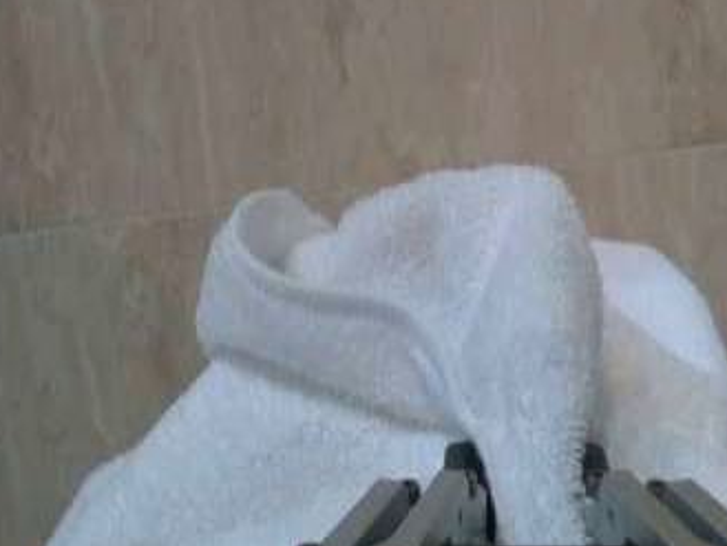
Q1. I'd like to know which is nearer the camera: the point at <584, 452> or the point at <281, 323>.
A1. the point at <584, 452>

Q2. How far does the point at <639, 429> lie from the point of view of this shot?
A2. ~197 millimeters

Q3. Which has more distance from the camera: the point at <458, 310> or the point at <670, 536>?
A3. the point at <458, 310>

Q4. Depth-wise, the point at <509, 93> or the point at <584, 310>: which comes first?
A4. the point at <584, 310>

